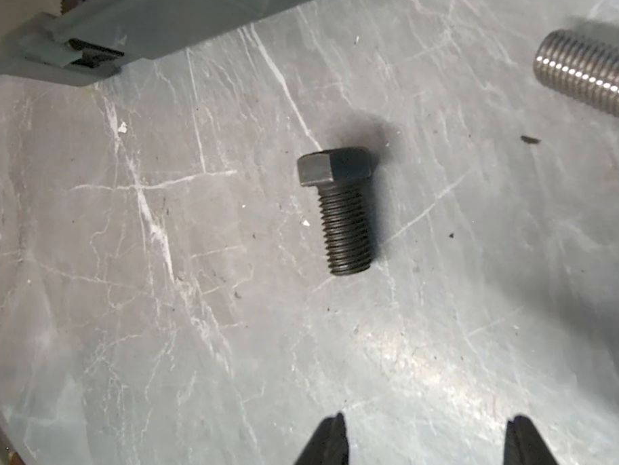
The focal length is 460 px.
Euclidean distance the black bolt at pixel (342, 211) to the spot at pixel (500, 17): 3 in
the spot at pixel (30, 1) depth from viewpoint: 11 in
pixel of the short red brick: not in view
